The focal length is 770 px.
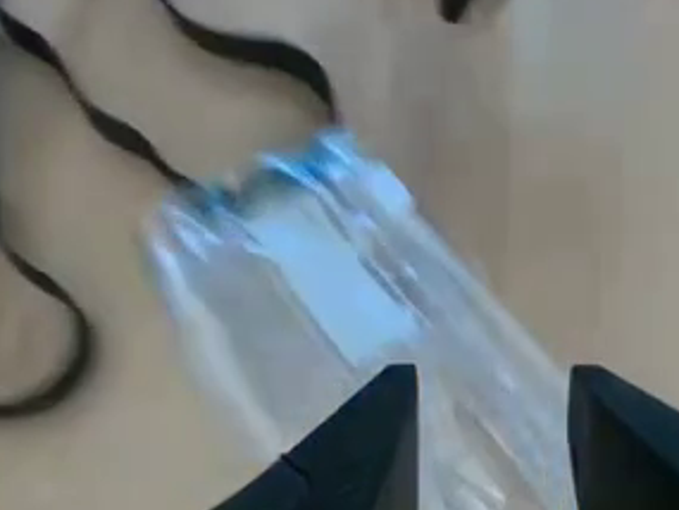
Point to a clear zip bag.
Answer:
(346, 311)

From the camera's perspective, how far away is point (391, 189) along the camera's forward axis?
0.737 ft

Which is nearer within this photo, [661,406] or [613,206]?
[661,406]

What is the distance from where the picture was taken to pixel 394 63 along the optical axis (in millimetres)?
243

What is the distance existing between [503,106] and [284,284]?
88 mm

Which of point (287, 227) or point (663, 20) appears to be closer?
point (287, 227)

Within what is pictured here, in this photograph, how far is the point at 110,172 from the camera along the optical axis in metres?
0.229

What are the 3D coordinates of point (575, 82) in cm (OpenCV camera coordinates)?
(7.5, -5.5, 23.9)

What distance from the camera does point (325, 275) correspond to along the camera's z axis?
0.214 meters

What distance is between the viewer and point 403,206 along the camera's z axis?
0.223 m

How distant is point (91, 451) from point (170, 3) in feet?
0.456

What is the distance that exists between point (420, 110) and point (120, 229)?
9.5 cm

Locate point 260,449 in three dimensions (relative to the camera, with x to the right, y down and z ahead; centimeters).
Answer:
(-2.0, 4.9, 19.7)

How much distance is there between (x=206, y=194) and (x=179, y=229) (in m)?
0.013

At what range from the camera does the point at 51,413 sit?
0.663 ft

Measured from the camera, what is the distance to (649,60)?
242 mm

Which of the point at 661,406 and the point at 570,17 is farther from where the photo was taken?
the point at 570,17

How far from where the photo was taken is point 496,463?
19.4cm
